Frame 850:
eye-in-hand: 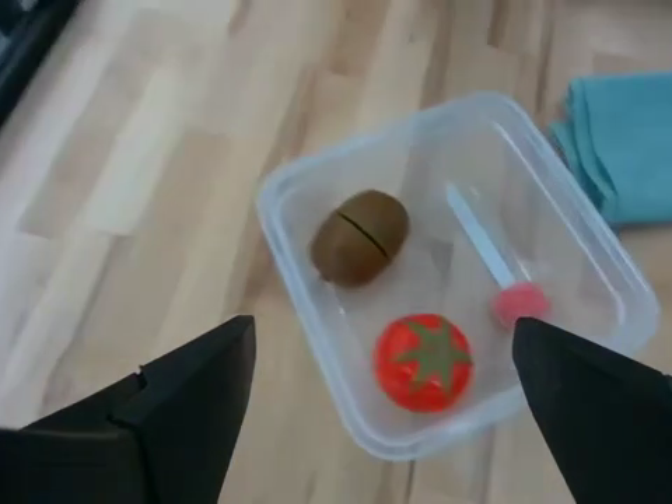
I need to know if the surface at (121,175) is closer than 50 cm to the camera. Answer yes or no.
Yes
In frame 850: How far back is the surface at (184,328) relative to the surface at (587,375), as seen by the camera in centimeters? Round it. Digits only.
21
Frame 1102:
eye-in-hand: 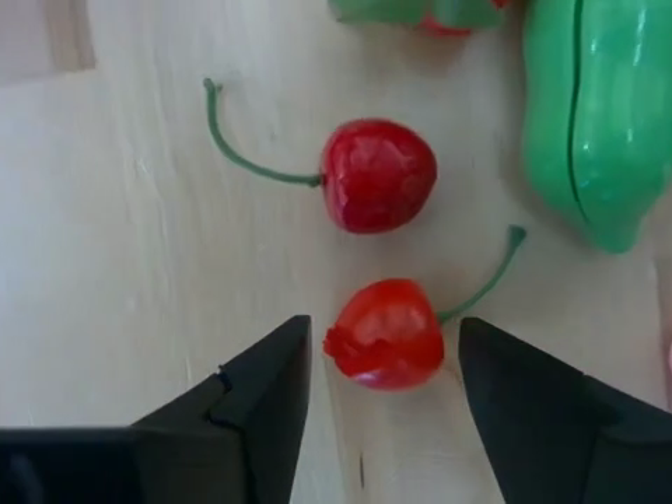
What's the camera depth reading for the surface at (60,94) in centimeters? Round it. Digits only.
11
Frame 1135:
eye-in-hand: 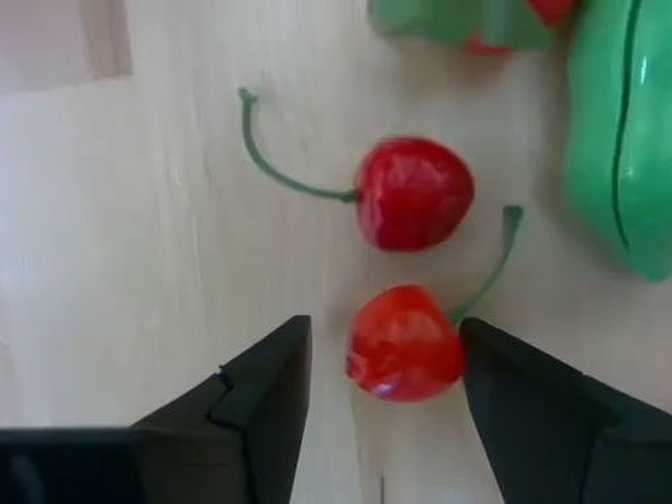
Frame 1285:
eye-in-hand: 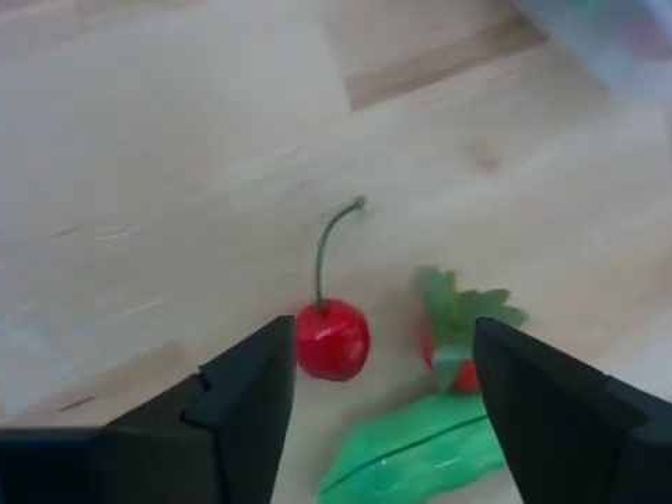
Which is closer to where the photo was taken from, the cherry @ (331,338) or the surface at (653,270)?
cherry @ (331,338)
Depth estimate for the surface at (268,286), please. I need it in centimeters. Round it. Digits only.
15
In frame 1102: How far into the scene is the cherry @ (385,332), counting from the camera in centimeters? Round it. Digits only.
10
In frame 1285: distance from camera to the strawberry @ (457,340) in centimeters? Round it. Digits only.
15
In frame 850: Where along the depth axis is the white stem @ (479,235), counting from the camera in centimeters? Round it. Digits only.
31
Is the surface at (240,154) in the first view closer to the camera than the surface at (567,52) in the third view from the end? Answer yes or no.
No
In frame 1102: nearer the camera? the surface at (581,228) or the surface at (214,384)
surface at (214,384)
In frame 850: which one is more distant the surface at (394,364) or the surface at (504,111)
surface at (504,111)
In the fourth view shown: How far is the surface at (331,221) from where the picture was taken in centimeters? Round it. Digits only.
15
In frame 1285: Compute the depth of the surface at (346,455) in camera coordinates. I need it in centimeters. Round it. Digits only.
15
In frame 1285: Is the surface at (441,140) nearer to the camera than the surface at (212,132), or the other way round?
surface at (212,132)
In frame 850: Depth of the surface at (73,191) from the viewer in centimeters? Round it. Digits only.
33
